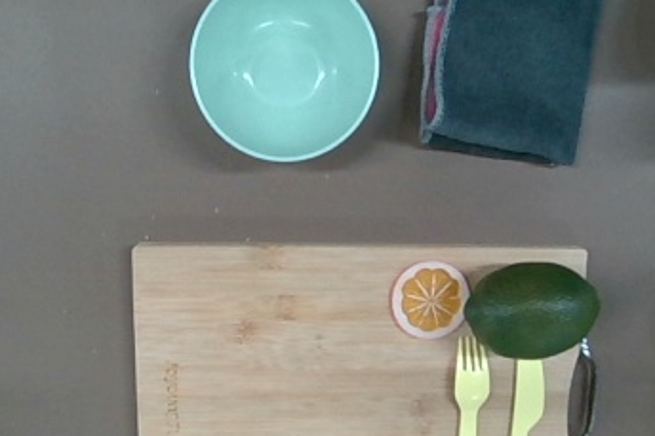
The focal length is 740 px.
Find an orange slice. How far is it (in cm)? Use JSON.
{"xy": [427, 292], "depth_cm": 53.5}
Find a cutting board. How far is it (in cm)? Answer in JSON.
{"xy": [296, 417], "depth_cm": 55.5}
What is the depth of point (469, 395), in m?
0.547
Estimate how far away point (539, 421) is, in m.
0.559
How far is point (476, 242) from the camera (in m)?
0.546
